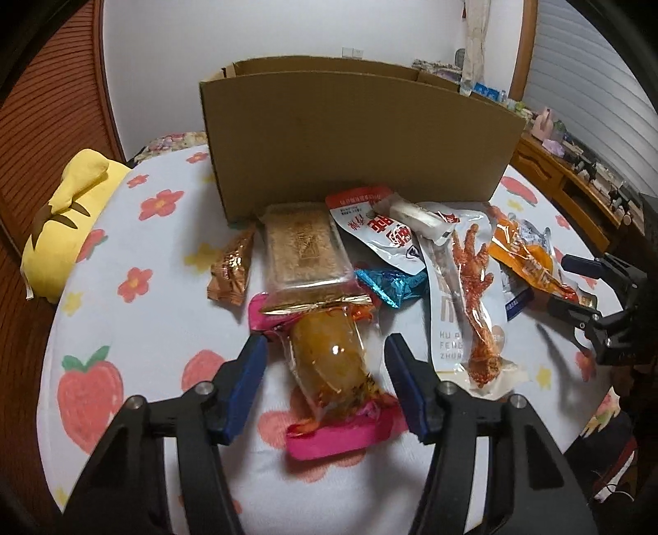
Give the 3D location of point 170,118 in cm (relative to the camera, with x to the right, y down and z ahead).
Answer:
(-122.1, -120.4, 141.9)

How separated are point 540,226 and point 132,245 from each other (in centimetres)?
52.0

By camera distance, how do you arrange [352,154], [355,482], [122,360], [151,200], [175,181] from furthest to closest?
[175,181], [151,200], [352,154], [122,360], [355,482]

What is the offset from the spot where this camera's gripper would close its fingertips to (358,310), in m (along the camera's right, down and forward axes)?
(0.018, -0.014, 0.009)

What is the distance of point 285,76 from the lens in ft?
0.414

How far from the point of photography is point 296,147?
0.575ft

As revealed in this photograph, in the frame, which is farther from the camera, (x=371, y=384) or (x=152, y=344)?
(x=152, y=344)

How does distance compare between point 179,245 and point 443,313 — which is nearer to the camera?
point 443,313

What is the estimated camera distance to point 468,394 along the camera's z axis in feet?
0.229

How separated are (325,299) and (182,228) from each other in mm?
166

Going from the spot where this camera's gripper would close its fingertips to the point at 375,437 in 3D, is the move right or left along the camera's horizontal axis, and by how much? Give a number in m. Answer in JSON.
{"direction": "right", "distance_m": 0.023}

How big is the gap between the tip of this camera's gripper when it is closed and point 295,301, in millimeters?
30

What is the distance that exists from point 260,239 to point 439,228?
5.87 inches

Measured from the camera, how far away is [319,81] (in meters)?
0.134

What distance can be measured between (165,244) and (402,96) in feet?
0.788

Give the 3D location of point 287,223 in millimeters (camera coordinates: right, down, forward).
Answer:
(-31, -38, 192)

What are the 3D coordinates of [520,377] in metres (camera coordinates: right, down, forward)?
(0.120, 0.064, 0.113)

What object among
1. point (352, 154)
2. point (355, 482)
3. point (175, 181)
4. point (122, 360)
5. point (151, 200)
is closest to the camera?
point (355, 482)

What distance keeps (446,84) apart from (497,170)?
15.6 cm

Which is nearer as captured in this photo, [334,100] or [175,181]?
[334,100]

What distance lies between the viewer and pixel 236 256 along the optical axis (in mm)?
168

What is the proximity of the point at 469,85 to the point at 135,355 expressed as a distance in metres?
2.305

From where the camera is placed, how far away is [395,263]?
7.03 inches

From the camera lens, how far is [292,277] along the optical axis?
0.158 meters

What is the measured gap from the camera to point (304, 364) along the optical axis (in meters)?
0.112

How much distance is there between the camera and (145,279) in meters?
0.175

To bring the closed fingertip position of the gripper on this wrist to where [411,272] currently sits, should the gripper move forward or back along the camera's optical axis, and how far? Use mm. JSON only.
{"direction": "forward", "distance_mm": 42}
